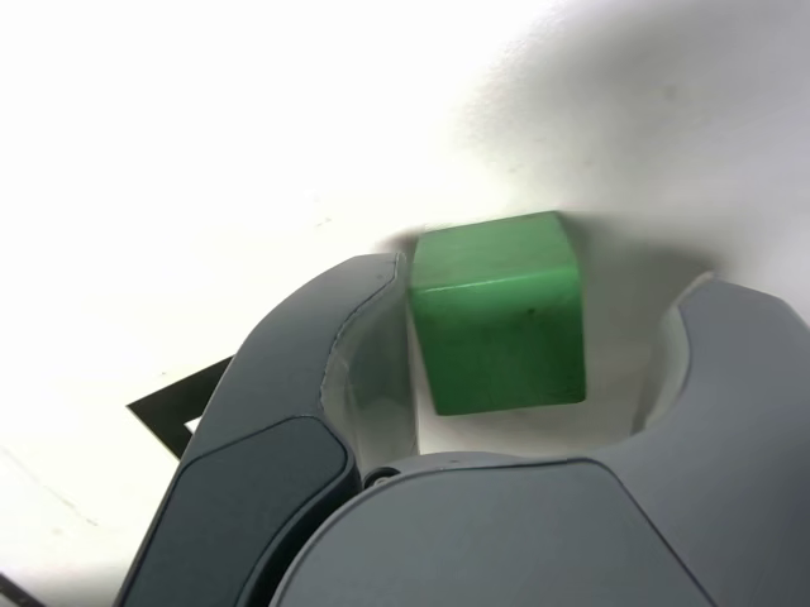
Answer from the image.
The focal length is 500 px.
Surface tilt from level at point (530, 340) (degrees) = 5
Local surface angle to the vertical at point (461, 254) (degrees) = 0
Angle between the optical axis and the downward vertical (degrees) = 29
